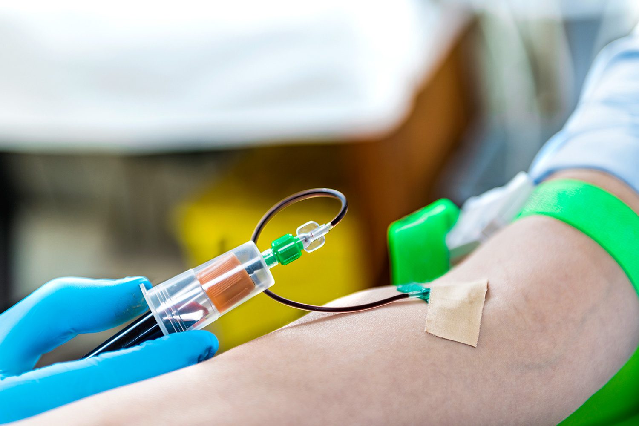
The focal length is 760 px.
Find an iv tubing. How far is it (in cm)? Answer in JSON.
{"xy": [332, 223], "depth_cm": 29.3}
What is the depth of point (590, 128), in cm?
34.8
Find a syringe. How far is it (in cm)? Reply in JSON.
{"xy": [213, 288], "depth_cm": 28.6}
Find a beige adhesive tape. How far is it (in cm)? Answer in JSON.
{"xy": [457, 311], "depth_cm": 29.2}
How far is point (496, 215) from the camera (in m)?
0.371
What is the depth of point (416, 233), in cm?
36.8
